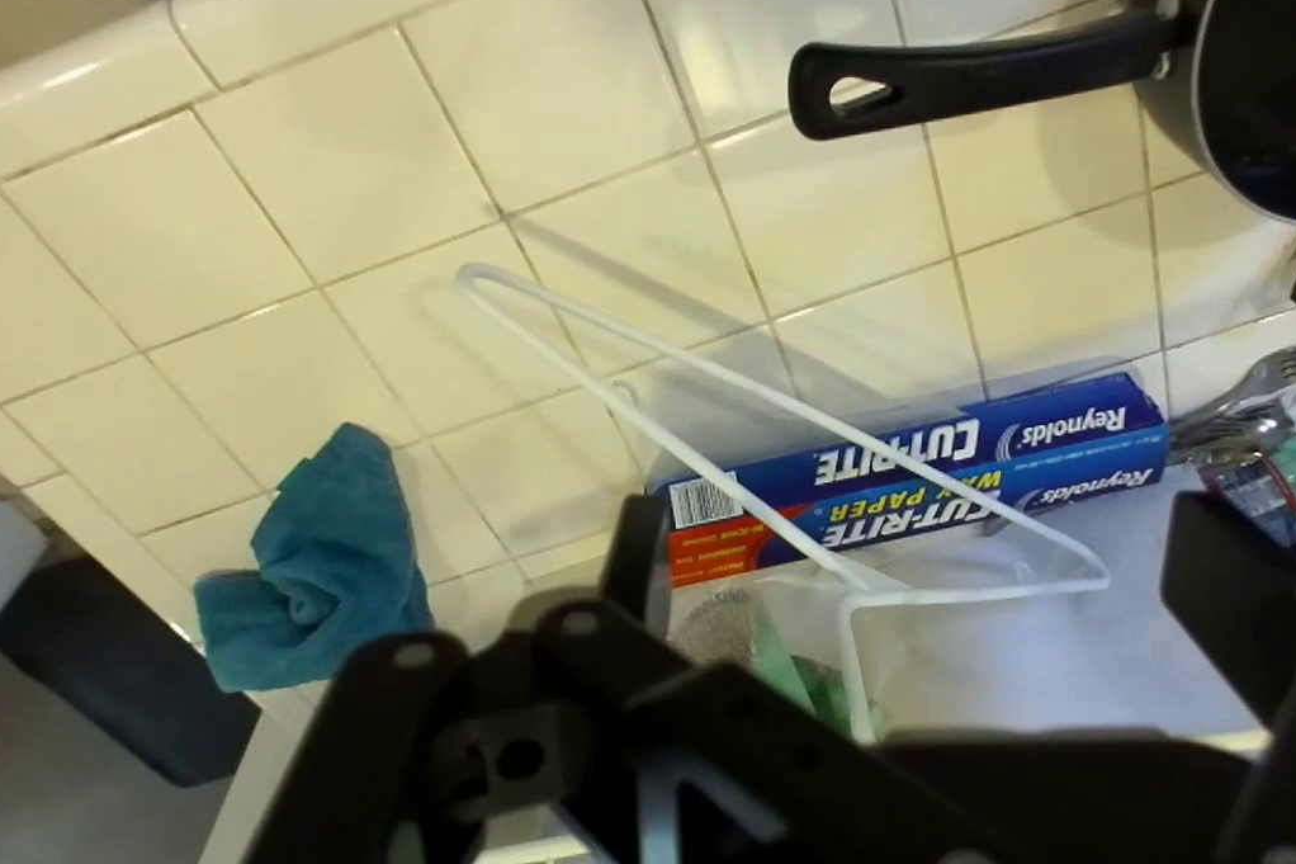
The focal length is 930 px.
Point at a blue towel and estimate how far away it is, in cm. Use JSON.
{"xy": [334, 593], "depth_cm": 59.5}
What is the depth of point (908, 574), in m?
0.652
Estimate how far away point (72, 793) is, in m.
2.422
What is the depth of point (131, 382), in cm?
54.4
